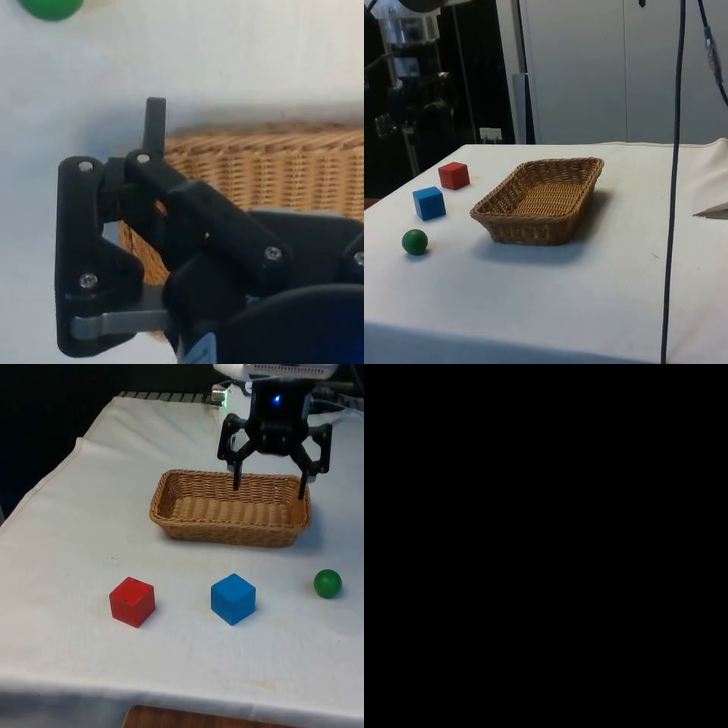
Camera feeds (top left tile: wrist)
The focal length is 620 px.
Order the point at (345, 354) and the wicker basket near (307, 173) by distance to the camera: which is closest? The point at (345, 354)
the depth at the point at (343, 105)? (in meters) Roughly 0.447 m
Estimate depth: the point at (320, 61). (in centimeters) Roughly 42.6 cm
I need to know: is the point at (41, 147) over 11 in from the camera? Yes
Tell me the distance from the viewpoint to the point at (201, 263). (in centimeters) Roughly 14.5 cm
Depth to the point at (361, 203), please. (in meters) Roughly 0.488 m
